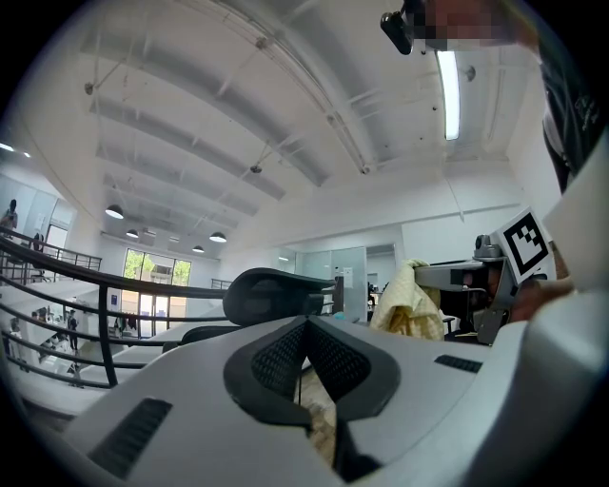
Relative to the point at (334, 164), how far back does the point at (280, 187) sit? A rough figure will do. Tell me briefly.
Estimated 1.0 meters.
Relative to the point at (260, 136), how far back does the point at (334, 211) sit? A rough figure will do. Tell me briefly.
Estimated 1.0 meters.
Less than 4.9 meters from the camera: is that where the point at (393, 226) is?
Yes
